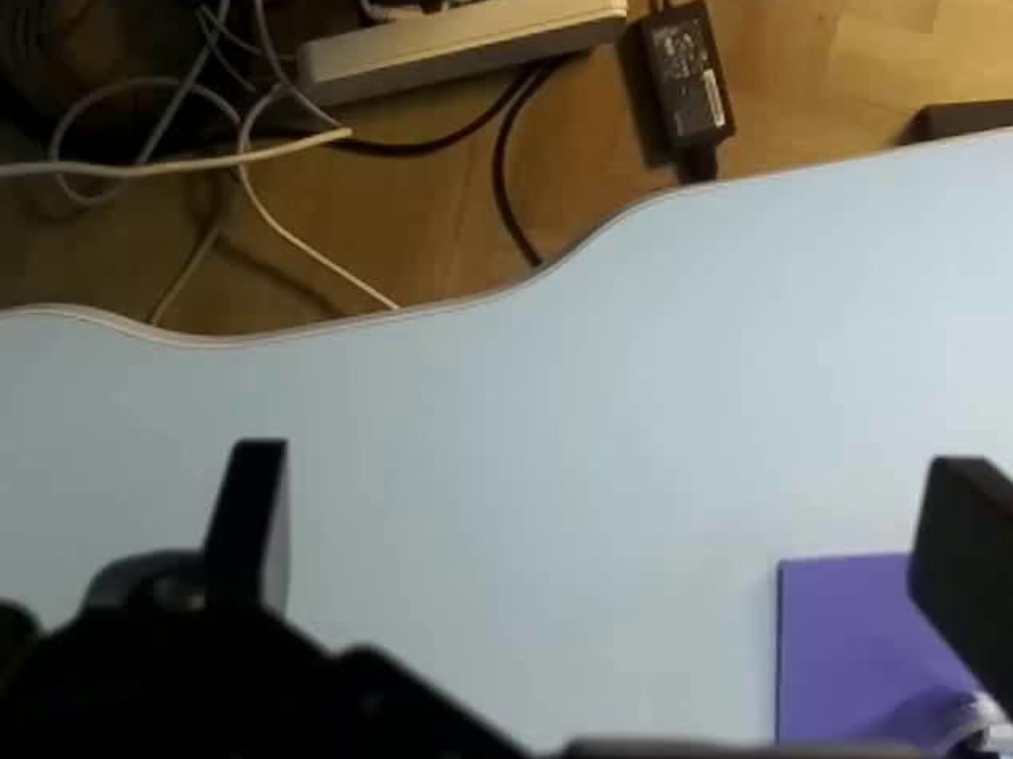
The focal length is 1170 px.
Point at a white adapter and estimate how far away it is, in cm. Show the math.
Location: (544, 23)
Edges: (299, 78), (626, 4)
Size in the image = sqrt((626 - 299)^2 + (78 - 4)^2) = 335 px
Physical size: about 31.6 cm
Distance = focal length * physical size / size in the image = 1170 * 31.6 / 335 = 110.4 cm
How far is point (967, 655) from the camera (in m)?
0.15
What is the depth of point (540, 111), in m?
1.19
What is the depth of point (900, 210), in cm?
47.2
